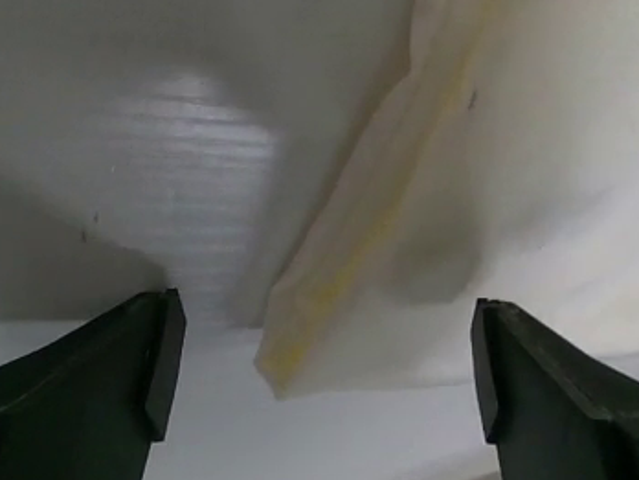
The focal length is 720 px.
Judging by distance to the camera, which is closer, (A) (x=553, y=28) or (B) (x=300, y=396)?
(A) (x=553, y=28)

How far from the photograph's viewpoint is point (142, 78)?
116 mm

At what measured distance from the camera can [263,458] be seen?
0.207 metres

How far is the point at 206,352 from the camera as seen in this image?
0.165 m

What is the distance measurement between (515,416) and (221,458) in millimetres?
105

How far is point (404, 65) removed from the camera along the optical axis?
0.131 meters

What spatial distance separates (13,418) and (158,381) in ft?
0.187

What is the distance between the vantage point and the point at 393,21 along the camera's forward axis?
12.5 centimetres

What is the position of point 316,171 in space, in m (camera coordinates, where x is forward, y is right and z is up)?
(0.142, 0.000, 0.013)

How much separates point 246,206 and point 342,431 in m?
0.098

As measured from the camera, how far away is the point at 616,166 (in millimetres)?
175

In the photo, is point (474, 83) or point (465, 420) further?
point (465, 420)

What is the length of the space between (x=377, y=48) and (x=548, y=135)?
5.1 cm

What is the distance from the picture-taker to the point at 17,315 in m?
0.138

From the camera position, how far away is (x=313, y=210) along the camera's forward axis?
149 millimetres

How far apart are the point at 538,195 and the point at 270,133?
7.3cm

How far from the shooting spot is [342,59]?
12.7 cm

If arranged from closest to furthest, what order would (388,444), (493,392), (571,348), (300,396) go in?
(571,348), (493,392), (300,396), (388,444)

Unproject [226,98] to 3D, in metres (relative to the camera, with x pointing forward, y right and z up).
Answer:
(0.124, -0.016, 0.024)

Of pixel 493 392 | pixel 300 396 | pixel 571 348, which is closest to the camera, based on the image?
pixel 571 348

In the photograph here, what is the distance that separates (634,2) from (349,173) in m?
0.066

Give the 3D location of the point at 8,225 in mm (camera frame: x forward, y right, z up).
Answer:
(124, -53, 3)
